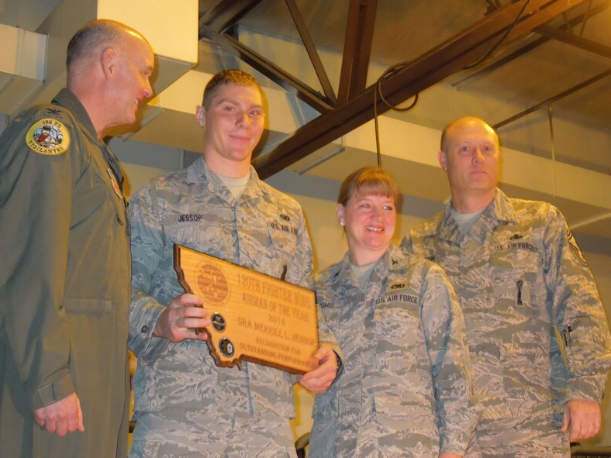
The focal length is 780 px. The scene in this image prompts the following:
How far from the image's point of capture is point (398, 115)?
6.77m

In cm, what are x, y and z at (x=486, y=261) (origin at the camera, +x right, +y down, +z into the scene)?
(66, 12, 285)

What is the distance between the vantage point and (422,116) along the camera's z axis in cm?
707

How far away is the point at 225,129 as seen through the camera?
92.8 inches

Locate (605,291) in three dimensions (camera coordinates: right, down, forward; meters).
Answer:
(3.16, 0.66, 8.25)

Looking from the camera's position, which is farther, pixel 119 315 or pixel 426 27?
pixel 426 27

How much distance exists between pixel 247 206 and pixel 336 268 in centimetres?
50

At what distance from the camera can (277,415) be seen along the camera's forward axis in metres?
2.10

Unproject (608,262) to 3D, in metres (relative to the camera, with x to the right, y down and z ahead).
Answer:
(3.23, 0.36, 8.38)

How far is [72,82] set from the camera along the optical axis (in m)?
2.15

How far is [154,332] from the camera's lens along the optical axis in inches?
78.5

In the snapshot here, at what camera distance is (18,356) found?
5.34 ft

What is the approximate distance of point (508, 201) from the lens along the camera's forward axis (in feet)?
9.72

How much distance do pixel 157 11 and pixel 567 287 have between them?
2598 mm

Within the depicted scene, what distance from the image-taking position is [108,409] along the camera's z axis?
5.89 ft

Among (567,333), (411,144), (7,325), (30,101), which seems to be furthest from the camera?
(411,144)

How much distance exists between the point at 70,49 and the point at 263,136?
3.57m

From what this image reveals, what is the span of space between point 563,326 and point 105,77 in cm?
173

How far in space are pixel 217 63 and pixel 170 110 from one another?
1.13m

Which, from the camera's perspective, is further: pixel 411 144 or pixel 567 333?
pixel 411 144

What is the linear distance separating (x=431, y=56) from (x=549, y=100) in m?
3.22

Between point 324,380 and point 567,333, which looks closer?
point 324,380

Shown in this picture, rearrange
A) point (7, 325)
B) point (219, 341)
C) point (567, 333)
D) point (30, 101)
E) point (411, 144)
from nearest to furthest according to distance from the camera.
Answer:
1. point (7, 325)
2. point (219, 341)
3. point (567, 333)
4. point (30, 101)
5. point (411, 144)
